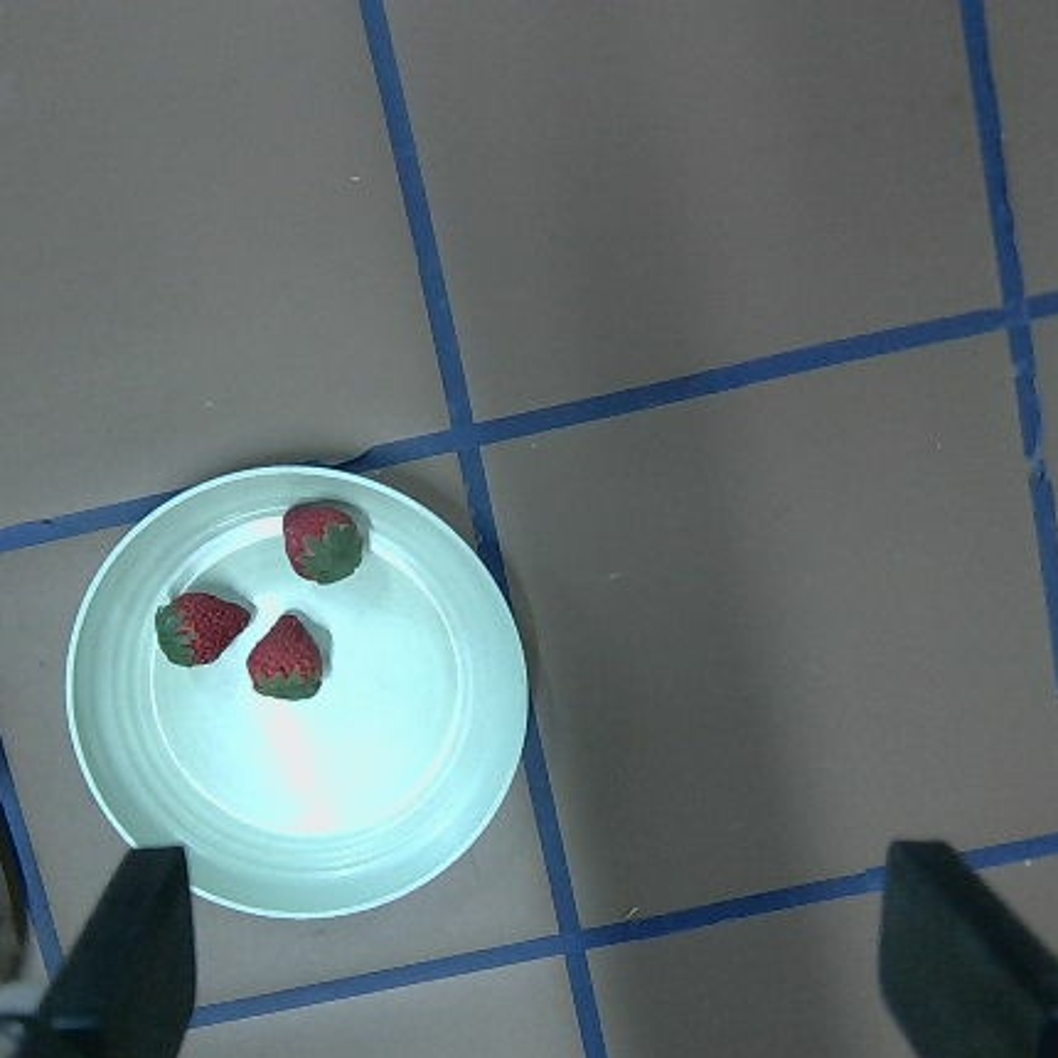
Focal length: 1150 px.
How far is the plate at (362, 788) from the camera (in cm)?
48.9
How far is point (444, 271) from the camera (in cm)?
48.7
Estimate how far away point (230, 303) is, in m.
0.490
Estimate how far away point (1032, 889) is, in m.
0.521
